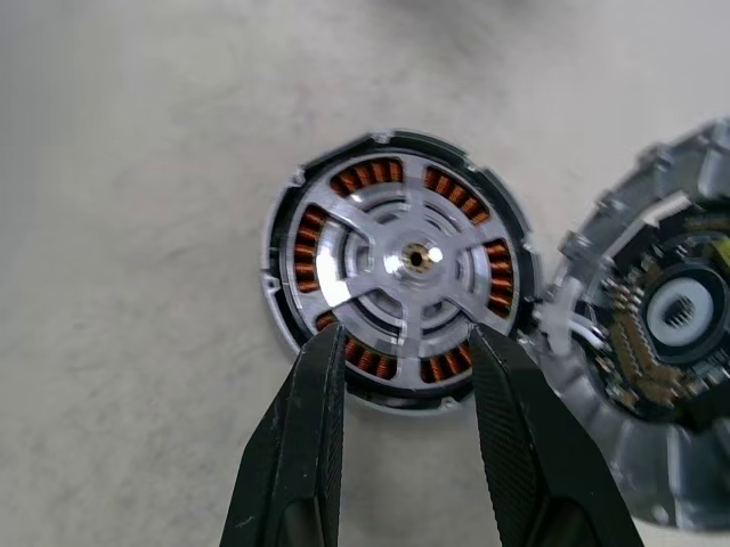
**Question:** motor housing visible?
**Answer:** yep

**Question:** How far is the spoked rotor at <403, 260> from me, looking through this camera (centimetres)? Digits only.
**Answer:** 12

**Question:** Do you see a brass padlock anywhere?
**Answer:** nope

